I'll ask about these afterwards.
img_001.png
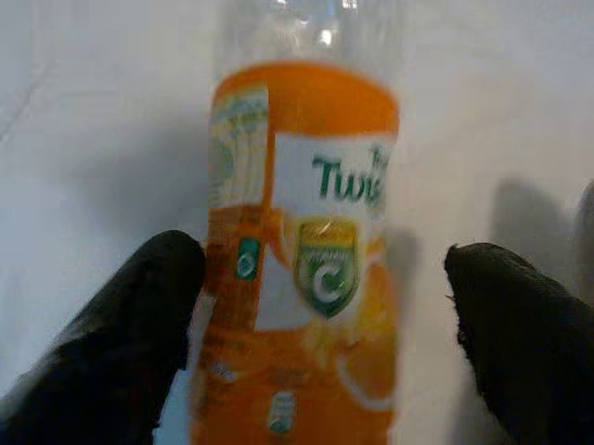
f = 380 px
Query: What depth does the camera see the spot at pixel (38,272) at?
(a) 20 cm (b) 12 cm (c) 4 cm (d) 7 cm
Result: (b) 12 cm
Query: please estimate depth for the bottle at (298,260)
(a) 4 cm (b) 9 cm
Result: (b) 9 cm
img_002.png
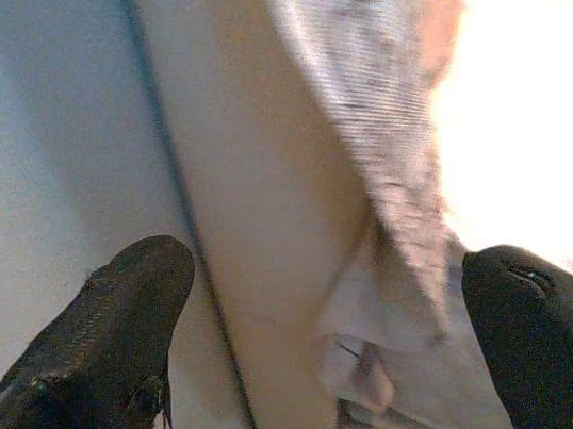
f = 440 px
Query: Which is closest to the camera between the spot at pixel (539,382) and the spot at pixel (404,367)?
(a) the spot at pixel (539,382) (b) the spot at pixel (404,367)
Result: (a) the spot at pixel (539,382)
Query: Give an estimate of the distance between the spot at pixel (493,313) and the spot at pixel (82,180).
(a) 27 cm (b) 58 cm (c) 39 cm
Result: (a) 27 cm
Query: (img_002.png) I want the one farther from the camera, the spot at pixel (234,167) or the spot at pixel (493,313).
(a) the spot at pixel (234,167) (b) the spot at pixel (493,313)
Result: (a) the spot at pixel (234,167)
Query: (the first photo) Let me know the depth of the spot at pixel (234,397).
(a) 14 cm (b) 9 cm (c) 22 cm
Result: (b) 9 cm
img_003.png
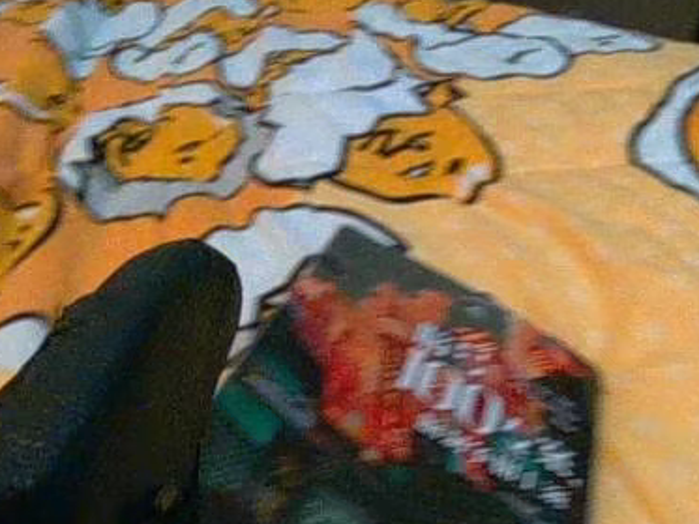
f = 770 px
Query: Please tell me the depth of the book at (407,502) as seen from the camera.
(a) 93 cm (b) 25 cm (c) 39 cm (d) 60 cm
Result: (b) 25 cm
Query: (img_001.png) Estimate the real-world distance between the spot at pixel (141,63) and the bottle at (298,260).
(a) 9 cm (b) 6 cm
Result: (a) 9 cm
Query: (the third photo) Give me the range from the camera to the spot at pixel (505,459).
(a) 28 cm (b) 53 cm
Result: (a) 28 cm
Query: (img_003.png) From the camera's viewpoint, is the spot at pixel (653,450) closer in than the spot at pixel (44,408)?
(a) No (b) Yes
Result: (a) No
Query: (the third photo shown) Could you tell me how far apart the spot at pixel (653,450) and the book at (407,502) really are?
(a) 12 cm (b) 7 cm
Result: (a) 12 cm
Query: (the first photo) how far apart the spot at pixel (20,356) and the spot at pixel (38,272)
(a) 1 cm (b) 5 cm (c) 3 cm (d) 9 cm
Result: (c) 3 cm
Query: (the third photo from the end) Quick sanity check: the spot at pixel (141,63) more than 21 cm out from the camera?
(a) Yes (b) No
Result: (b) No
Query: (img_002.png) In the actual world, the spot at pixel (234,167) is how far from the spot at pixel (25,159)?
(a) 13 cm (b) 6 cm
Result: (a) 13 cm
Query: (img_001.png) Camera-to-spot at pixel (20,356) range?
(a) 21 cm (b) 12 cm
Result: (b) 12 cm
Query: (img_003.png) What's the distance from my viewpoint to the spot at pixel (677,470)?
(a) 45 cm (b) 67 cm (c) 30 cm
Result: (c) 30 cm
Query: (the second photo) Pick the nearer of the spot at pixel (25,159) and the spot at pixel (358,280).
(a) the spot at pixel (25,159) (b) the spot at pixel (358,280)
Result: (a) the spot at pixel (25,159)
